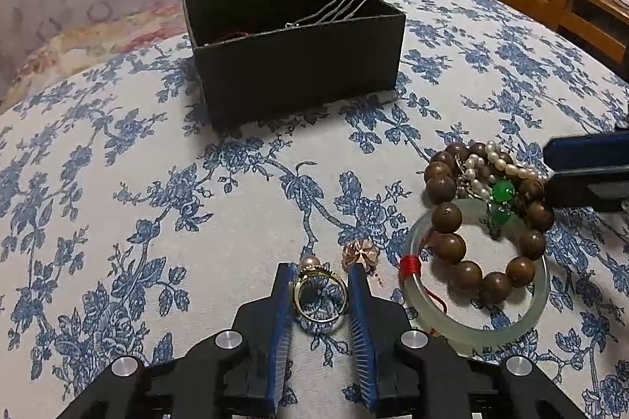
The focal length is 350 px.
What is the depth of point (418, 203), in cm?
16.5
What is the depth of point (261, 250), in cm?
14.8
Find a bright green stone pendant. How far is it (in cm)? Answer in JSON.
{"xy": [503, 194], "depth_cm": 14.8}
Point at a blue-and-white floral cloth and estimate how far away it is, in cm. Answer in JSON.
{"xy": [98, 200], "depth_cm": 16.6}
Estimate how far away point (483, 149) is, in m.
0.167
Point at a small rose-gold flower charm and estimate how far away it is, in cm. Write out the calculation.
Pixel: (360, 253)
Edge pixels: (342, 253), (378, 257)
Size in pixels = √((378 - 342)² + (257 - 253)²) = 36 px
Actual size ≈ 1.5 cm
Depth = focal length × actual size / size in pixels = 350 × 1.5 / 36 = 14.6 cm
